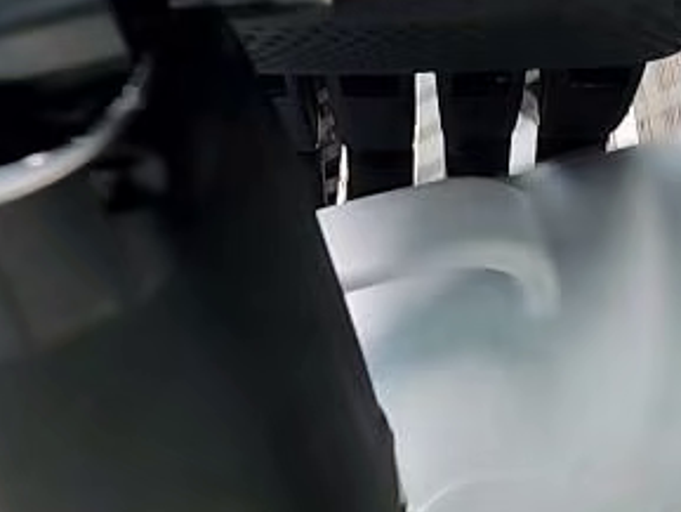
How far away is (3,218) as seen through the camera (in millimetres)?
49

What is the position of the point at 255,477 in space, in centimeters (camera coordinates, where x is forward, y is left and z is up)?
(6.1, 0.7, -1.9)

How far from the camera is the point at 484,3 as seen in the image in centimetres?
6.0

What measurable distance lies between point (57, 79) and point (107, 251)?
1.3 centimetres

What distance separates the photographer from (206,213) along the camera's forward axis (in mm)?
55

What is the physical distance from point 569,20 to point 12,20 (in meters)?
0.051

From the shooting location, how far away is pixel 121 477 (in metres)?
0.058

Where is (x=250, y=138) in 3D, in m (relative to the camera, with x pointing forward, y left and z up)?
(0.058, 0.007, 0.009)

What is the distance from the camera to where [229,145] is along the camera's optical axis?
0.056 metres

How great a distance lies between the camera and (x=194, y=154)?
54mm

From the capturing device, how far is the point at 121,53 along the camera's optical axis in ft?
0.170

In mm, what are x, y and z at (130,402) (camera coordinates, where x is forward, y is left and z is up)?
(55, 16, -11)

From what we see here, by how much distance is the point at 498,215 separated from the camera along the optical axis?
10.2cm

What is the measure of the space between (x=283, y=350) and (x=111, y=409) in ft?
0.045

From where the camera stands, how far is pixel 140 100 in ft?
0.167
